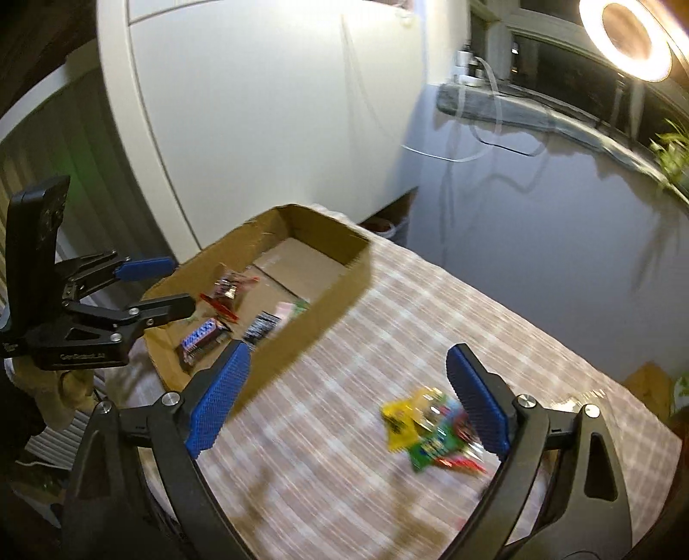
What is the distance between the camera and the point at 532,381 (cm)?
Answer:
21.6
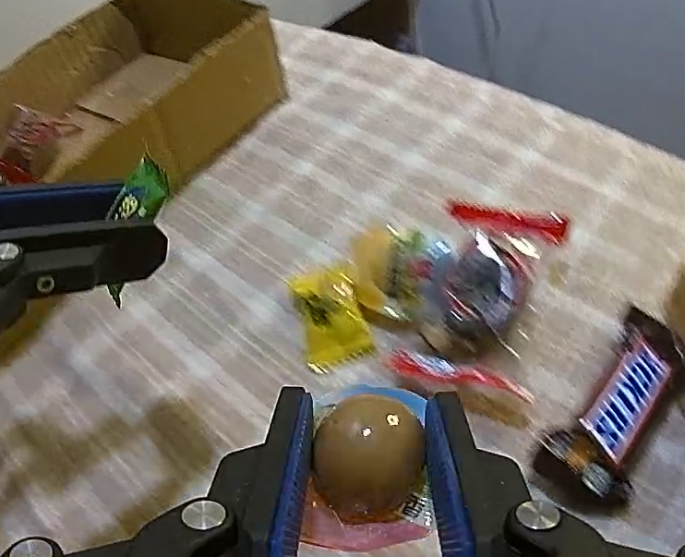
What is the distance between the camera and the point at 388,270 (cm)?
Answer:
24.1
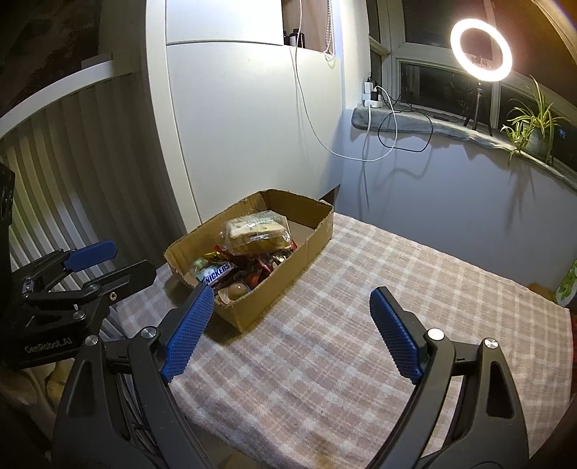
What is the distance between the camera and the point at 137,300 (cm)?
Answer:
29.7
